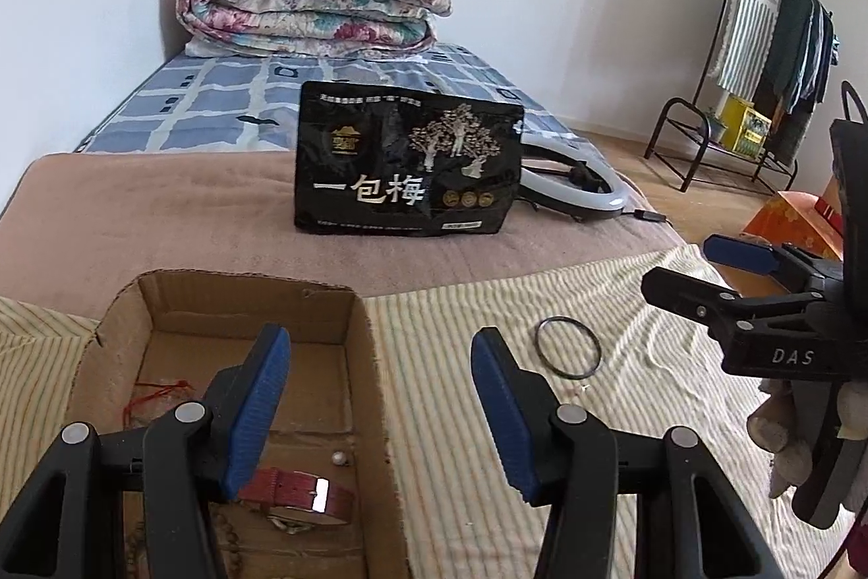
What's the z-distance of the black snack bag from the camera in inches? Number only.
15
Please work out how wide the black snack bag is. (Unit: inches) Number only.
6
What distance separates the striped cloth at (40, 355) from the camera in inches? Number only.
9
